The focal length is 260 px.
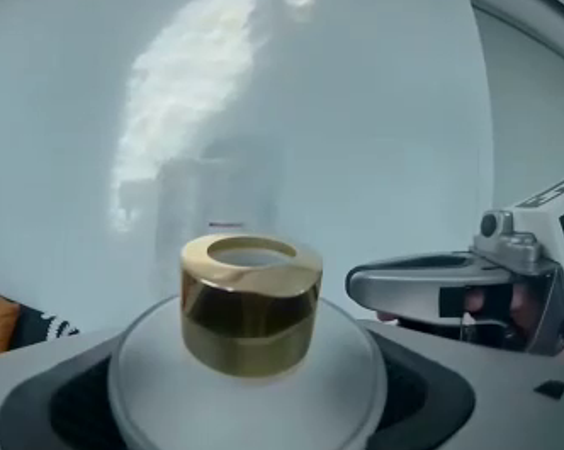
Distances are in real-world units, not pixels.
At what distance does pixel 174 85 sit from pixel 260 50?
35.8cm

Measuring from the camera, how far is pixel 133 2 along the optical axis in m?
0.758

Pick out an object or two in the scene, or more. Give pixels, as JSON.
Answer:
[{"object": "jar", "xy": [245, 384]}]

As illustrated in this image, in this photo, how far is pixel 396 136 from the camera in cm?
91.6

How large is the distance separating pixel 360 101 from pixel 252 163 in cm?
47.6

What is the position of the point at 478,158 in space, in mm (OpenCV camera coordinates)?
(846, -262, 961)

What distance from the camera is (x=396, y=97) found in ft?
2.966

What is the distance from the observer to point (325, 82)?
0.873 metres

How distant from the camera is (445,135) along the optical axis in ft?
3.074

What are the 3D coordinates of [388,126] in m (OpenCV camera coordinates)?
(0.409, -0.364, 0.910)

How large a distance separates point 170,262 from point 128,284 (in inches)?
16.41

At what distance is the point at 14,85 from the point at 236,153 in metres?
1.192

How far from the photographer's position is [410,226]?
95.0cm

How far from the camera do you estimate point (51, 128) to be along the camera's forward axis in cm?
77.4

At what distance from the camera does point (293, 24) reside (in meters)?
0.839
